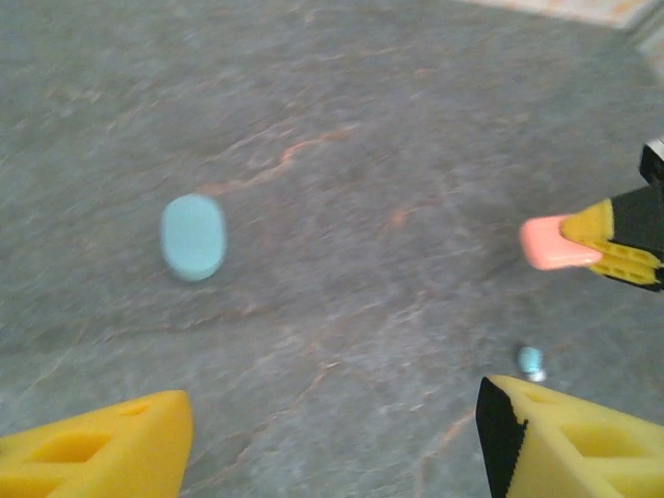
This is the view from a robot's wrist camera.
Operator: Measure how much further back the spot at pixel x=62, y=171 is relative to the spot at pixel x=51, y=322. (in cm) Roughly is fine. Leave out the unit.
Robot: 4
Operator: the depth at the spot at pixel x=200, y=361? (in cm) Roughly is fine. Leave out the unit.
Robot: 27
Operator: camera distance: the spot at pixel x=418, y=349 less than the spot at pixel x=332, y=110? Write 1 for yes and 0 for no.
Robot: 1
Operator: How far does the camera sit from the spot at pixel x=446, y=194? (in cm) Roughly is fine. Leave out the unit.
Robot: 40
